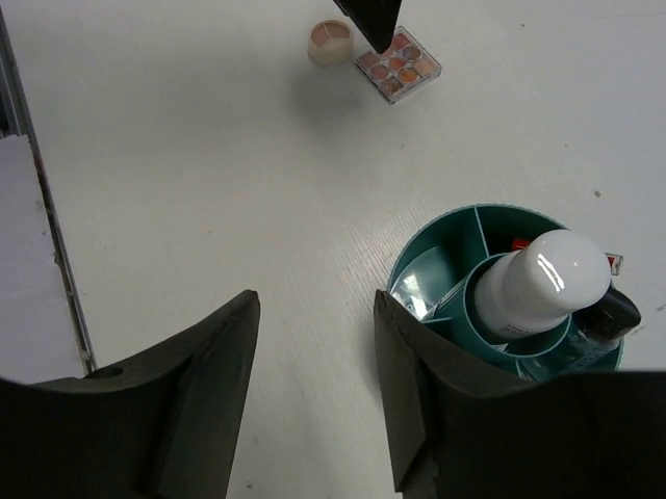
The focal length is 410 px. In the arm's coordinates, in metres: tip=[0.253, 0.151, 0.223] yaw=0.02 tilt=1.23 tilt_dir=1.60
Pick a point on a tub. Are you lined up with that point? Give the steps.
Tub: pixel (442, 250)
Spot straight below the gripper: (336, 357)
Error right in the image ≈ 0.089 m
Error up in the image ≈ 0.083 m
Image right, in the arm's axes = (cos(yaw), sin(yaw)) = (cos(0.02), sin(0.02)) = (1.000, 0.020)
Image up, in the arm's axes = (-sin(yaw), cos(yaw)) = (-0.020, 1.000)
Move = error right · image right + error up · image up = 0.089 · (1.000, 0.020) + 0.083 · (-0.020, 1.000) = (0.087, 0.085) m
Goal = tip + move = (0.253, 0.151) + (0.087, 0.085) = (0.340, 0.236) m
Length of the move = √(0.087² + 0.085²) = 0.122 m
Lined up (within 0.02 m)? 0.122 ≥ 0.02, so no
